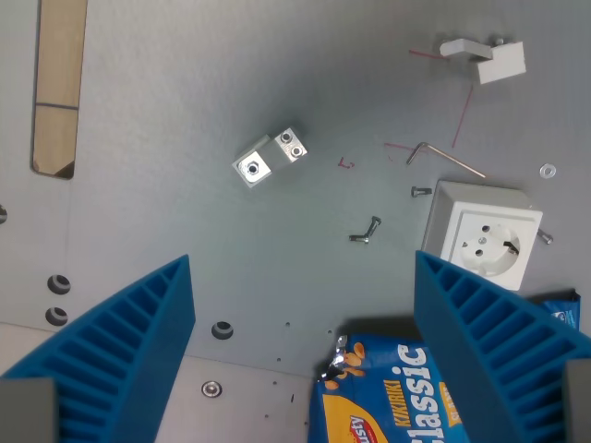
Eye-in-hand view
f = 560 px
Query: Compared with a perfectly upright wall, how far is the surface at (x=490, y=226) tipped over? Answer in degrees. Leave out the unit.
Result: 79
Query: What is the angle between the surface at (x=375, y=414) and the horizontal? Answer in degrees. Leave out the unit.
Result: 70
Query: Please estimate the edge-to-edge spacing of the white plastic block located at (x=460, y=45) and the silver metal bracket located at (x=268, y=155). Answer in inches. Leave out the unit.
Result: 4.2
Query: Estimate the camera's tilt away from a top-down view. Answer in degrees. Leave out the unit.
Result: 23
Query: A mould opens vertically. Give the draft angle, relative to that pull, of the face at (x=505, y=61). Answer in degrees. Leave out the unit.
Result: 81
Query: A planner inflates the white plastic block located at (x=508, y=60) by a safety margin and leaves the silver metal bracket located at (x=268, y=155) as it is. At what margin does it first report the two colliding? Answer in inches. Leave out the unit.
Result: 4.8
